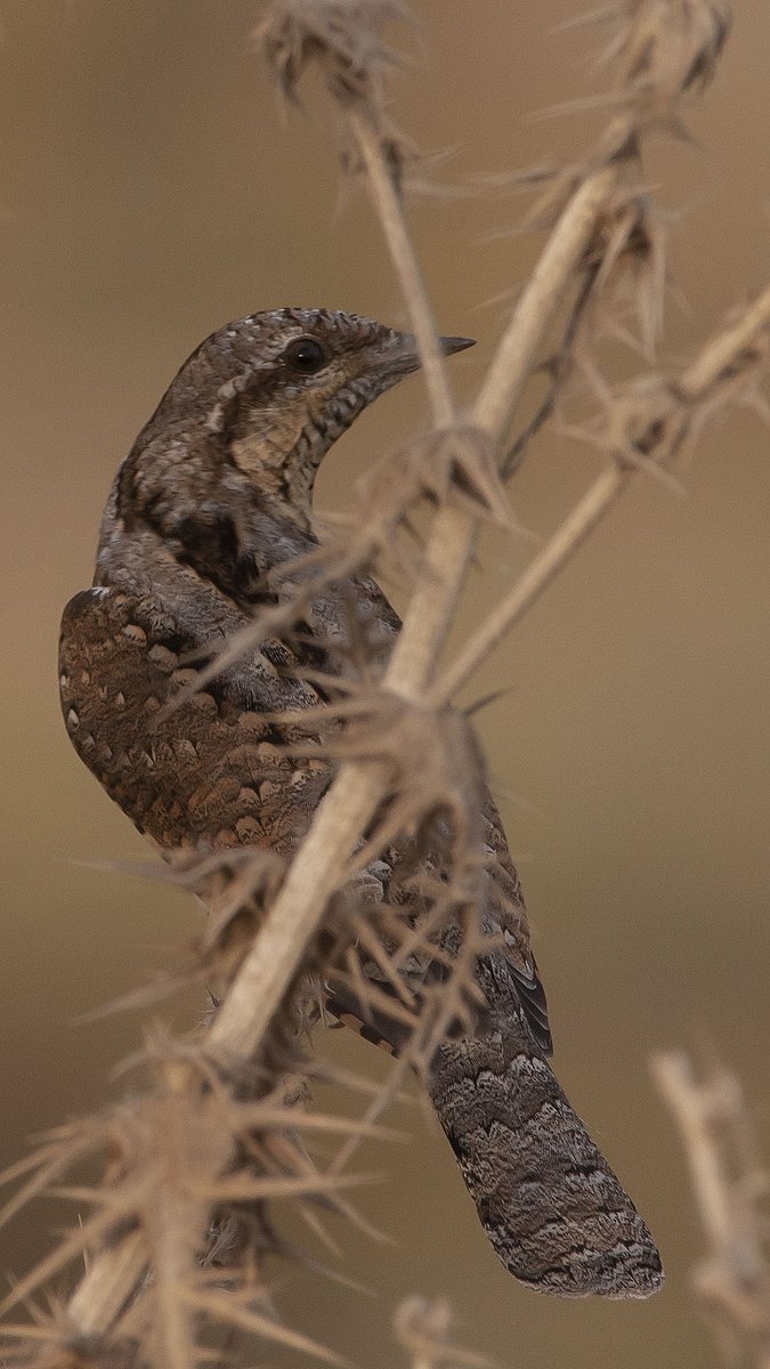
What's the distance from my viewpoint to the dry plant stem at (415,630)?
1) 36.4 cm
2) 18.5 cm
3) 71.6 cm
1) 36.4 cm
